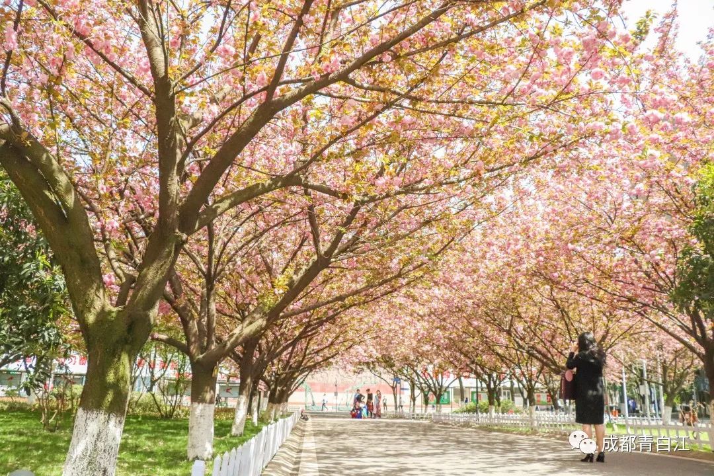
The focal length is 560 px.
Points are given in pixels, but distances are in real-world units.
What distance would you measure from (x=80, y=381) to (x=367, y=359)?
1299 inches

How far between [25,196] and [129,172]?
3.63 metres

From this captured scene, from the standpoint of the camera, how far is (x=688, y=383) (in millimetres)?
46094

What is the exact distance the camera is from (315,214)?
33.0 feet

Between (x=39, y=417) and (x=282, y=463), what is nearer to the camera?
(x=282, y=463)

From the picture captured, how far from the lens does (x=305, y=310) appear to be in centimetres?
1073

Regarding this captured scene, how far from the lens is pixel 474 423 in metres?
31.1

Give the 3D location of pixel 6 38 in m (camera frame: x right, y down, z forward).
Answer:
(-3.59, -2.04, 5.79)

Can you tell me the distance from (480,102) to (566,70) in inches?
61.2

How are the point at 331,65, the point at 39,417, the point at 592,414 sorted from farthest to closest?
the point at 39,417, the point at 592,414, the point at 331,65

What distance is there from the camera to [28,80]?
7633 mm

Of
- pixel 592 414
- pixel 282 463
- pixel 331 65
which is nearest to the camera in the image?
pixel 331 65

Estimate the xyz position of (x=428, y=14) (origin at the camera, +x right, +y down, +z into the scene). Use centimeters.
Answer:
(80, -253, 638)

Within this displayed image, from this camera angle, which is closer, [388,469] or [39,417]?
[388,469]

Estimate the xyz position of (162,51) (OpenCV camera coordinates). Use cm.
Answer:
(-220, -210, 638)

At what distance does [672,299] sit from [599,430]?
128 inches

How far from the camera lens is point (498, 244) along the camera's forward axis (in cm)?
1752

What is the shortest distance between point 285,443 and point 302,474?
626 centimetres

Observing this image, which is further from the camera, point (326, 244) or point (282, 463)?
point (326, 244)

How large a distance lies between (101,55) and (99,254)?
4818 mm

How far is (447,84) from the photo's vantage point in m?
8.64

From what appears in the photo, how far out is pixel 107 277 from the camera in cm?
1009

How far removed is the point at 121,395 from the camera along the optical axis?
5617 millimetres
